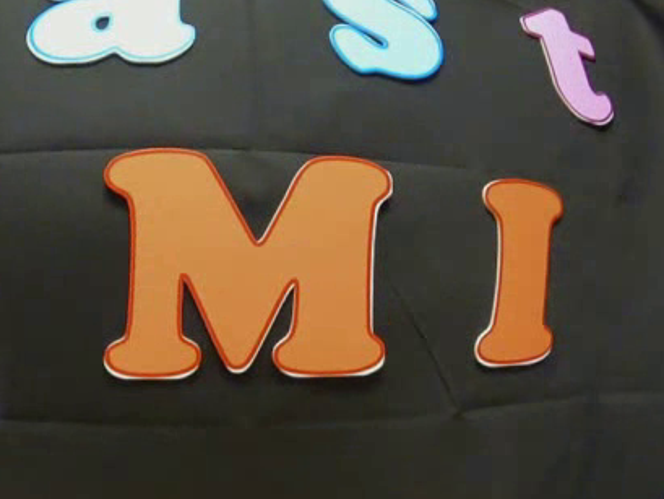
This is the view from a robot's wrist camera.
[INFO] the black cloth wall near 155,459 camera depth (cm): 57
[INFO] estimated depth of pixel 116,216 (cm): 57
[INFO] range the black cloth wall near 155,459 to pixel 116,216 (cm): 35
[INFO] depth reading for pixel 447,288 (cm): 67
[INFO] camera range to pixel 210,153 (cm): 61
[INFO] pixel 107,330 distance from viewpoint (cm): 56
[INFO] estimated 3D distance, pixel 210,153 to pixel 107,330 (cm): 27
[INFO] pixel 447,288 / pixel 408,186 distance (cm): 15
